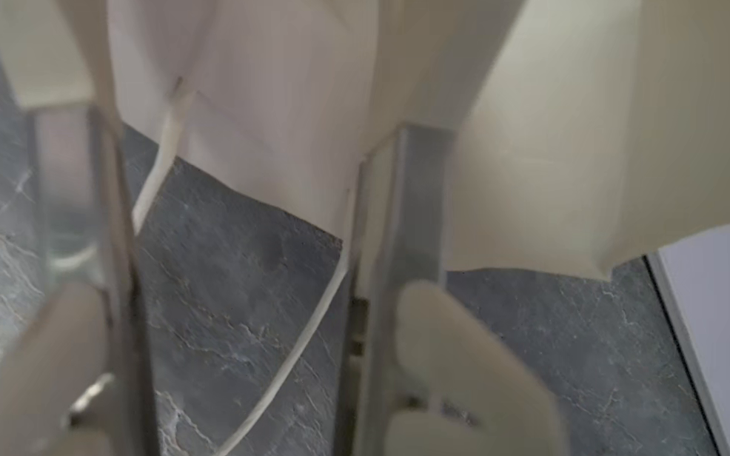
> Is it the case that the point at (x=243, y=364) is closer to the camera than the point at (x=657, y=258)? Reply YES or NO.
YES
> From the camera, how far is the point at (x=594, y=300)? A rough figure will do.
12 inches
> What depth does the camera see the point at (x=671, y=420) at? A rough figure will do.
14 inches
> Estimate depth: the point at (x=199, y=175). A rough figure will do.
7 inches
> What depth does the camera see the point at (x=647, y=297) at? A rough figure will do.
13 inches
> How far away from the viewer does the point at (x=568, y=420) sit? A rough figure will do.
12 inches
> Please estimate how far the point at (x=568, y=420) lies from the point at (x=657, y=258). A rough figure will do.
4 inches
